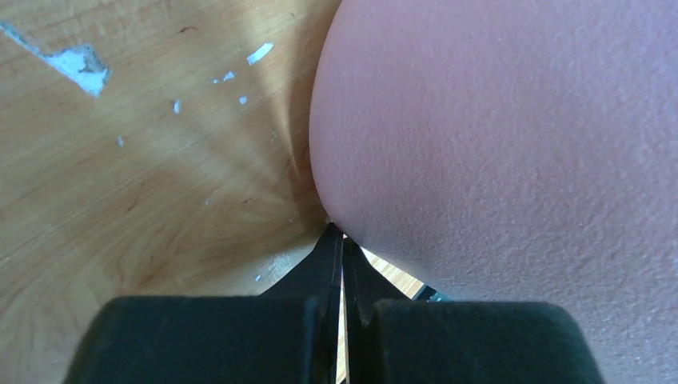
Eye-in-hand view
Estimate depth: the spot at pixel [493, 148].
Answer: 7.3 cm
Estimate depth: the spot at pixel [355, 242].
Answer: 12.1 cm
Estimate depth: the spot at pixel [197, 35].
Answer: 8.0 cm
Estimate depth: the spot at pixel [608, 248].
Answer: 6.8 cm
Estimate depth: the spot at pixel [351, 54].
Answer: 9.0 cm
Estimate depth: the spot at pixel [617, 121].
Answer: 6.0 cm
